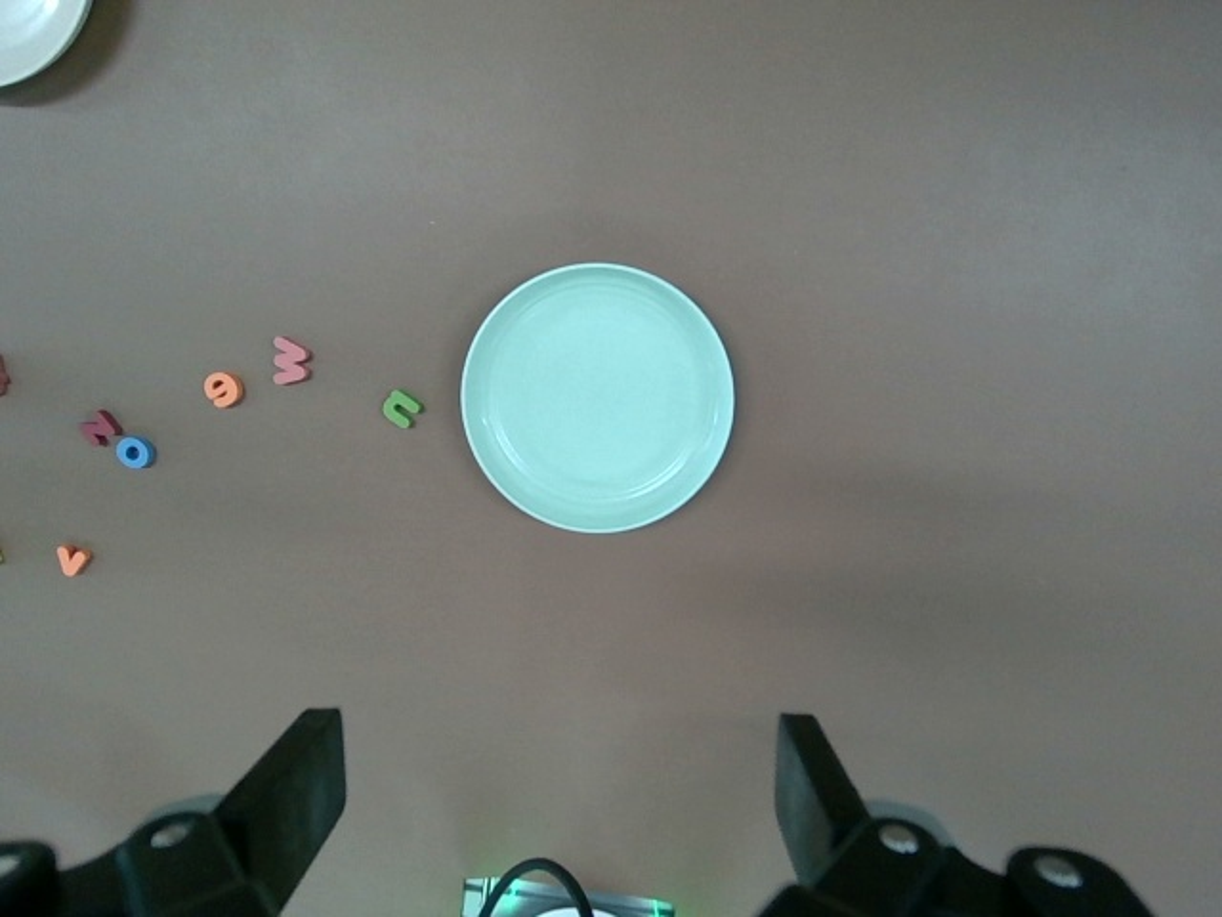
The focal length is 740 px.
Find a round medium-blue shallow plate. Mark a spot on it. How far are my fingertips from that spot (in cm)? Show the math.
Where the fingertips would meet: pixel (567, 730), depth ≈ 16.4 cm
Round medium-blue shallow plate: pixel (596, 373), depth ≈ 55.3 cm
Ahead = object depth − fingertip depth = 55.3 − 16.4 = 38.9 cm
Right of the fingertips ≈ -0.4 cm
Down from the fingertips ≈ -12.6 cm
Total distance = √(ahead² + right² + down²) = √(38.9² + (-0.4)² + (-12.6)²) = 40.9 cm
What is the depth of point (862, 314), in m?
0.541
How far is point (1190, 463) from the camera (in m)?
0.560
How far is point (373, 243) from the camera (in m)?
0.539
